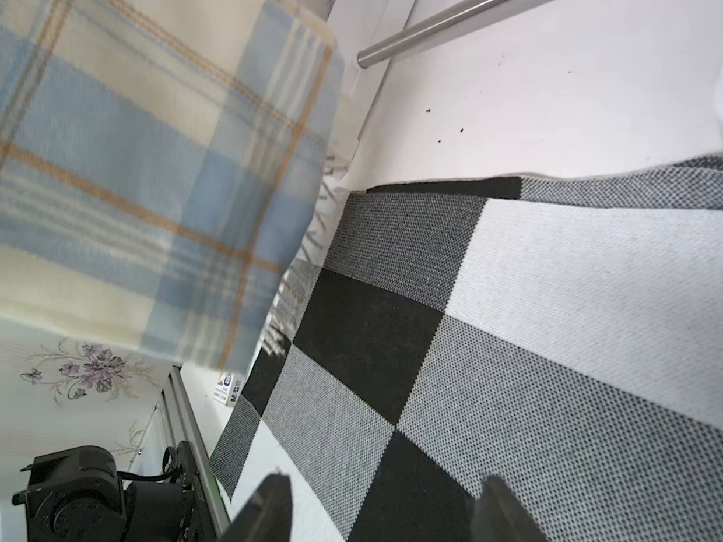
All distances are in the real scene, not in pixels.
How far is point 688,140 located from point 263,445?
0.360m

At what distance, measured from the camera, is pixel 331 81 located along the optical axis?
1.088 feet

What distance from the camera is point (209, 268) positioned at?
304mm

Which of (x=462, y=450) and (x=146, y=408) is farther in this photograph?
(x=146, y=408)

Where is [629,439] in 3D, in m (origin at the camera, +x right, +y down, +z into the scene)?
(0.100, 0.059, 0.143)

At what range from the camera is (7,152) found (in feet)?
0.809

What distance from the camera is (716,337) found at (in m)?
0.133

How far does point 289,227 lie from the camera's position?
33.0 cm

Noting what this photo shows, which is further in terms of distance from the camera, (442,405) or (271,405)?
(271,405)

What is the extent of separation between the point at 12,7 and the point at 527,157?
32.4cm

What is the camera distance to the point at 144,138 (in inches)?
10.87

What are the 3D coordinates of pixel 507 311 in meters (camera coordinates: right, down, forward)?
(0.077, 0.020, 0.203)

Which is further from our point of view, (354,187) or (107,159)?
(354,187)

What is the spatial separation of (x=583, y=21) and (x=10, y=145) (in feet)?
1.179

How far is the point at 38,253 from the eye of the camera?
256 mm

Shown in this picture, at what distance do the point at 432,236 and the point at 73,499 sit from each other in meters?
0.387

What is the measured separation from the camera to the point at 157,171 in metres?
0.281

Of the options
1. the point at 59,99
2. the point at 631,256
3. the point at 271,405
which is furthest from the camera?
the point at 271,405

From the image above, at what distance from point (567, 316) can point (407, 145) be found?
21.8 cm

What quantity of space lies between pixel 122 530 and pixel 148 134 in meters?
0.349

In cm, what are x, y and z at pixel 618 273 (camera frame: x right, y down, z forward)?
(11.1, 0.1, 16.4)

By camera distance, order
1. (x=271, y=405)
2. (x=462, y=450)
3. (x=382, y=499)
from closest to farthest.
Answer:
(x=462, y=450) → (x=382, y=499) → (x=271, y=405)

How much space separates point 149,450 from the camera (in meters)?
0.655
